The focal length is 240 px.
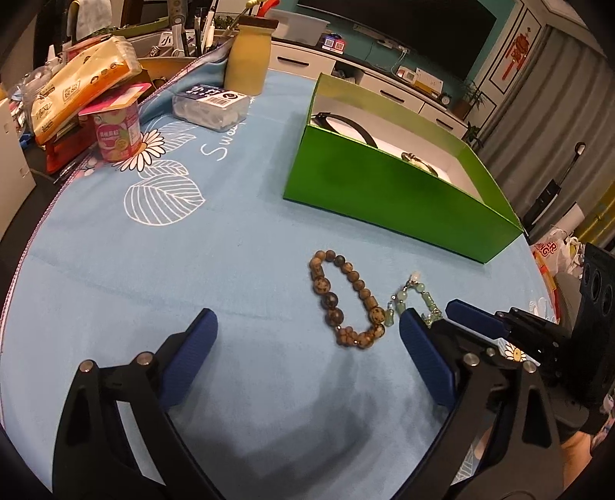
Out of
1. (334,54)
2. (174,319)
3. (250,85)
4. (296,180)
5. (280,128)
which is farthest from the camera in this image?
(334,54)

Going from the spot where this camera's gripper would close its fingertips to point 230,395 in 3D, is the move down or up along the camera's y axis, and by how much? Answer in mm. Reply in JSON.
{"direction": "down", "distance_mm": 49}

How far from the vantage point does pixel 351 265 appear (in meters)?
0.174

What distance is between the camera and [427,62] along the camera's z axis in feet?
4.827

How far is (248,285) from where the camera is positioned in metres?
0.148

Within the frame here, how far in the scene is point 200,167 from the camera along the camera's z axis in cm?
19.6

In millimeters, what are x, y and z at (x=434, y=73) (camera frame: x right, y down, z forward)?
(1195, -1599, 1545)

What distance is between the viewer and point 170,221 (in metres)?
0.155

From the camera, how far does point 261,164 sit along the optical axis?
0.727ft

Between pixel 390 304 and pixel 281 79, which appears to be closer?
pixel 390 304

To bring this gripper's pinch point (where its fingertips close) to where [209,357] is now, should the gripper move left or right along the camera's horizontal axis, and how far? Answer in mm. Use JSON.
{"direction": "left", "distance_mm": 55}

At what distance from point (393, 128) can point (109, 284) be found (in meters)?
0.396

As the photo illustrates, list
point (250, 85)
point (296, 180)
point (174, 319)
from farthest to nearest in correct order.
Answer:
point (250, 85) → point (296, 180) → point (174, 319)

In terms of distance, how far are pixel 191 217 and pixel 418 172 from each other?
6.96 inches

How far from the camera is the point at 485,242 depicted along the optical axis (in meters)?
0.216

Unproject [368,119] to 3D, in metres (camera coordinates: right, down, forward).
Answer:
(0.093, -0.190, 0.315)

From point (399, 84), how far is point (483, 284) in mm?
1885

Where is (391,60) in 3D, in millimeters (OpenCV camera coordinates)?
(744, -1618, 1515)

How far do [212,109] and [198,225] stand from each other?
0.150 m

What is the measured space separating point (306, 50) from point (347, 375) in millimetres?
1837

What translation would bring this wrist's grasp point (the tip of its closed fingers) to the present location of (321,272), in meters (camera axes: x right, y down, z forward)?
(0.010, -0.015, 0.032)

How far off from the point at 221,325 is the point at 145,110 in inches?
10.12

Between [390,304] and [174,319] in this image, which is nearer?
[174,319]

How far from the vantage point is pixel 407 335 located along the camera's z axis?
0.334 ft

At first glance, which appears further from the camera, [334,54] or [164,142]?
[334,54]

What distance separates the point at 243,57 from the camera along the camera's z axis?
264 mm

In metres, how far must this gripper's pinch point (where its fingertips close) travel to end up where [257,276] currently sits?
0.042
